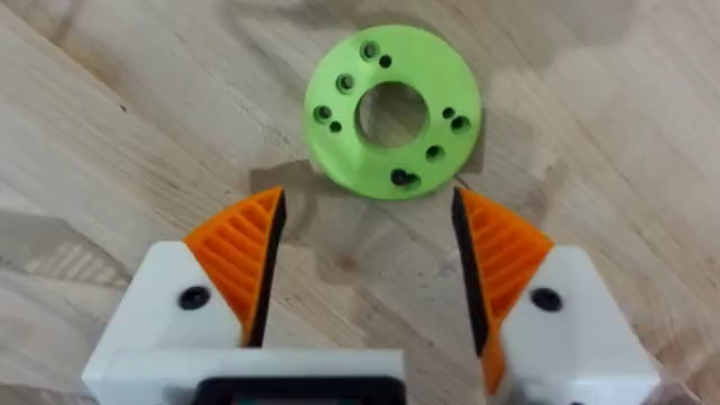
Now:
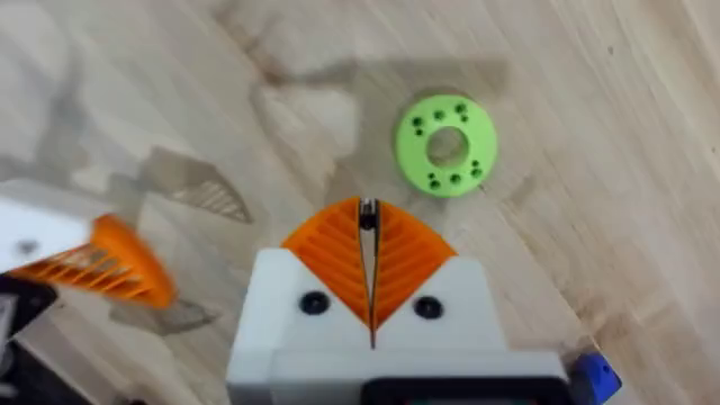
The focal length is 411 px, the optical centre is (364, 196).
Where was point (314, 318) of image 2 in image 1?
on the gripper
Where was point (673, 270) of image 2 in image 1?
out of view
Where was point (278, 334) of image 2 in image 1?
on the gripper
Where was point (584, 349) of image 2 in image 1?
[675, 403]
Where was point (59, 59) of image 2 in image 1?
out of view
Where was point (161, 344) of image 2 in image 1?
out of view
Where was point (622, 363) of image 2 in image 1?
out of view
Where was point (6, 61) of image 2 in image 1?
out of view
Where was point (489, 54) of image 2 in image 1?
out of view
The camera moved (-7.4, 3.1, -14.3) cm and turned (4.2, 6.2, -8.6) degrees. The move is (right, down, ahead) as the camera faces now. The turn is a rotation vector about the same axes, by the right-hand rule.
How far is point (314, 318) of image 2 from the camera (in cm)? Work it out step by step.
Match in image 1: it moves with the camera, so can't triangulate
Estimated depth ≈ 13.4 cm
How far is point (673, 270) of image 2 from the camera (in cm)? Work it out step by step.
Match in image 1: out of view, so can't triangulate
Estimated depth ≈ 42.2 cm
